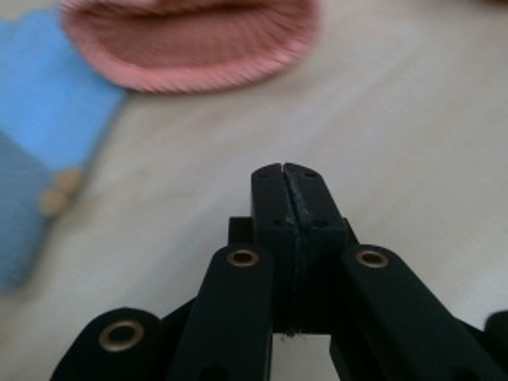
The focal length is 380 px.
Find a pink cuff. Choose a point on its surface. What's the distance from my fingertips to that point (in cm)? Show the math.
Where the fingertips would meet: at (284, 194), depth ≈ 11.2 cm
Pink cuff: at (195, 25), depth ≈ 14.9 cm
Ahead = object depth − fingertip depth = 14.9 − 11.2 = 3.7 cm
Right of the fingertips ≈ -3.1 cm
Down from the fingertips ≈ -6.3 cm
Straight-line distance = √(ahead² + right² + down²) = √(3.7² + (-3.1)² + (-6.3)²) = 7.9 cm
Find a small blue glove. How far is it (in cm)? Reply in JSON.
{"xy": [0, 171], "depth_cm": 15.3}
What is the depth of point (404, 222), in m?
0.137
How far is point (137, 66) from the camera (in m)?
0.156
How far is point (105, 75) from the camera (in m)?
0.155
